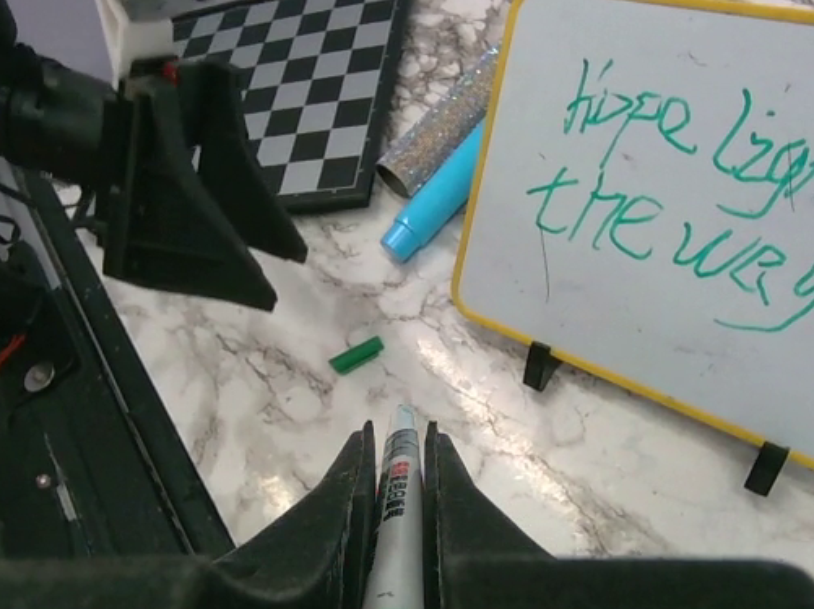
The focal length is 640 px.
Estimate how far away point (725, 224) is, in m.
0.338
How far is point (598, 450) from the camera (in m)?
0.403
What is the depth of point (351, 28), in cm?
63.8
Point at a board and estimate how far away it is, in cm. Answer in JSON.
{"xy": [317, 47], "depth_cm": 63.9}
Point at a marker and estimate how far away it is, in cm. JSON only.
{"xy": [439, 198], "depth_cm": 49.8}
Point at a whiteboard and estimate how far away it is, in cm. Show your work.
Position in the image: (707, 205)
Edges: (695, 416), (746, 3)
Size in the image = √((746 - 695)² + (416 - 3)²) = 416 px
Real size ≈ 21.6 cm
Depth = focal length · real size / size in the image = 640 · 21.6 / 416 = 33.2 cm
